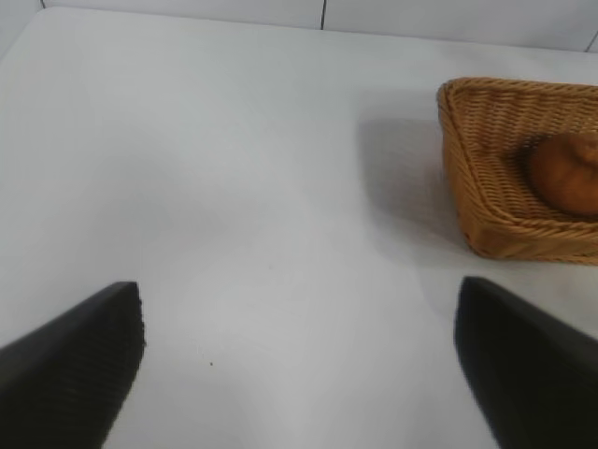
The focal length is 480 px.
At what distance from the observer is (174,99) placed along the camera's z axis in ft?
1.85

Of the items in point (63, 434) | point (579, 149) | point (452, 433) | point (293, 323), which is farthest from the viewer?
point (579, 149)

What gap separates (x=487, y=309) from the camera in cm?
10.2

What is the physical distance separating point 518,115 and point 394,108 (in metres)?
0.14

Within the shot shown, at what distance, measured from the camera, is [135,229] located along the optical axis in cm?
44.4

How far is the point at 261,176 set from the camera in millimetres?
501

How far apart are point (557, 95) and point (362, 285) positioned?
287 mm

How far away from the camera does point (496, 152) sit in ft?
1.74

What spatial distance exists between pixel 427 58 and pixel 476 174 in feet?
1.03

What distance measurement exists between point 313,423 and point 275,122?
13.03 inches

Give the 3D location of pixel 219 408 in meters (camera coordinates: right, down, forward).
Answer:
(-0.062, 0.141, 0.350)

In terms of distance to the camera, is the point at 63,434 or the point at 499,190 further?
the point at 499,190

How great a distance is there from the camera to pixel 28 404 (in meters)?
0.07

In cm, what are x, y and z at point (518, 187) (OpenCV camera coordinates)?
(21.9, -2.5, 49.8)

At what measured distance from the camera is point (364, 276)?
0.43 m

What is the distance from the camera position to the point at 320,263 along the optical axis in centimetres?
43.8

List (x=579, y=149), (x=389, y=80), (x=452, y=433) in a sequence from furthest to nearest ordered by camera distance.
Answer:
1. (x=389, y=80)
2. (x=579, y=149)
3. (x=452, y=433)

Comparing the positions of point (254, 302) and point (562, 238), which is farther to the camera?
point (254, 302)

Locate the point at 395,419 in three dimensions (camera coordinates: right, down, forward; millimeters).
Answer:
(67, 152, 356)

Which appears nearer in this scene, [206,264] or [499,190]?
[206,264]

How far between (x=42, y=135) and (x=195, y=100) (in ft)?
0.54

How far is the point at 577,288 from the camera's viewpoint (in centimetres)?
44.3
